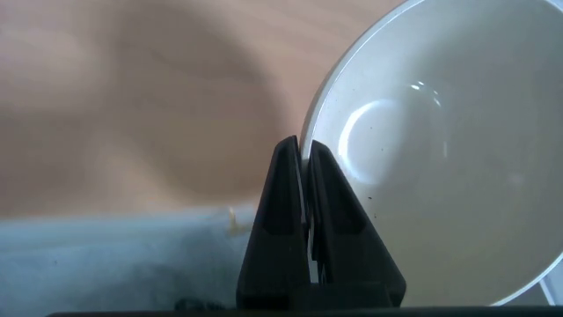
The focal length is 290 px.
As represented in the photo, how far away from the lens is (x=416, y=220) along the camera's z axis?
167mm

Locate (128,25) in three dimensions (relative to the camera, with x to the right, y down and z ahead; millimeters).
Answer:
(-114, -101, 208)

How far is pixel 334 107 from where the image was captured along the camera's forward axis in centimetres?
14.0

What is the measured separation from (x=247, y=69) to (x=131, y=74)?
0.324 ft

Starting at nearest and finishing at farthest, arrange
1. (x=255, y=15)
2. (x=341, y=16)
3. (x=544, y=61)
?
(x=544, y=61)
(x=255, y=15)
(x=341, y=16)

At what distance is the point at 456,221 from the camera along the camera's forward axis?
0.163 metres

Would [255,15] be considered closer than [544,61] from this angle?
No

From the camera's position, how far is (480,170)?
0.161 metres

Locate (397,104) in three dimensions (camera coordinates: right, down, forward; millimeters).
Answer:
(64, -31, 156)

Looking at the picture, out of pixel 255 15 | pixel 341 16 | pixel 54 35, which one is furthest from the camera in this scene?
pixel 341 16

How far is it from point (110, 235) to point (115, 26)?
146 millimetres

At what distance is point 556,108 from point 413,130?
0.065 m

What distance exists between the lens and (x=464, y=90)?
15.2cm

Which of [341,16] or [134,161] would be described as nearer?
[134,161]

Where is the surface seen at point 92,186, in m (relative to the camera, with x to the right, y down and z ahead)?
(-0.111, 0.015, 0.164)

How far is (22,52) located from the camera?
16.5cm

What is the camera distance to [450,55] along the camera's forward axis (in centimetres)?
14.0

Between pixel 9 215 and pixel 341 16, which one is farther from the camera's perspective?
pixel 341 16

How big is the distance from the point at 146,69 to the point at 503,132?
232 mm

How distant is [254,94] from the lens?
0.254 m

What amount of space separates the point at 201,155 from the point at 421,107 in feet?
0.486

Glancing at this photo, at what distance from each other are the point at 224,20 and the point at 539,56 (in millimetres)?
232

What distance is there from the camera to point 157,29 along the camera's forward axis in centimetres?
22.0
